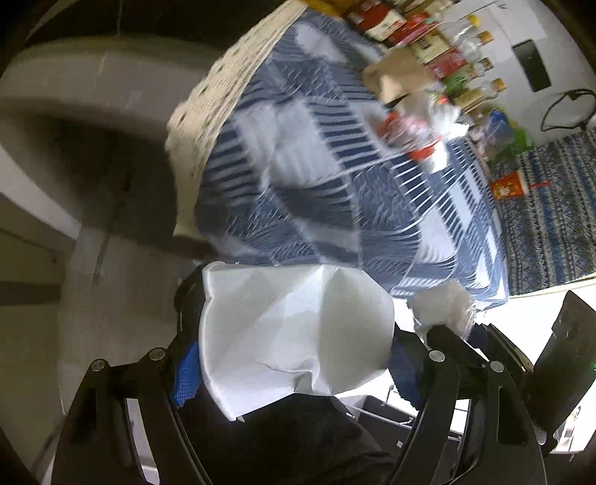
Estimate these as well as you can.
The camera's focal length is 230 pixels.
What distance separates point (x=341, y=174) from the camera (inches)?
Around 7in.
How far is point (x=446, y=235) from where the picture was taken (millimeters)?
It's 262mm away.
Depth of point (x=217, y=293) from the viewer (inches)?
Its depth is about 4in.
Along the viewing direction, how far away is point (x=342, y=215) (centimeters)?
Maybe 20cm.
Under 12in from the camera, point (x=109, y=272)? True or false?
false
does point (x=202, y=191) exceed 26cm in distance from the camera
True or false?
false
